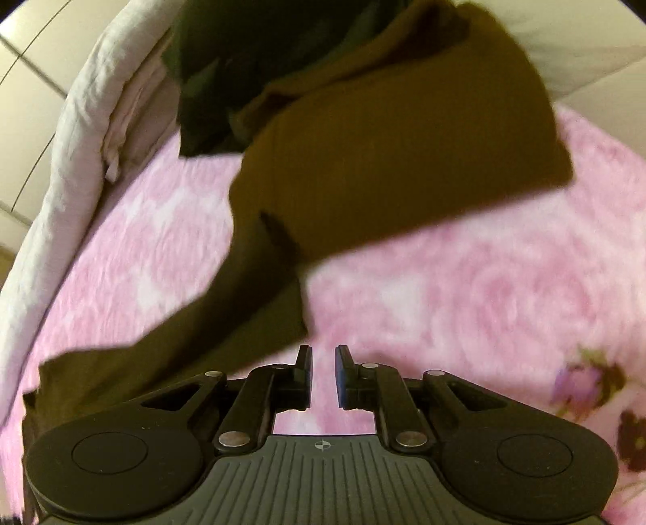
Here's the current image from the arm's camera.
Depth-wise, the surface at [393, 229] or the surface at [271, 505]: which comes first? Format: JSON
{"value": "surface at [271, 505]"}
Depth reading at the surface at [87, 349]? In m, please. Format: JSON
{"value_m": 0.334}
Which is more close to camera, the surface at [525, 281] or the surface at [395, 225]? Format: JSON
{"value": "surface at [525, 281]"}
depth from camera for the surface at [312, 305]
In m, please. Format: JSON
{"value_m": 0.204}
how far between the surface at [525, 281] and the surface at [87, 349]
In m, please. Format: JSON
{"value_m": 0.502}
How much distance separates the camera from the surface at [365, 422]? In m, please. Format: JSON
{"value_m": 0.159}
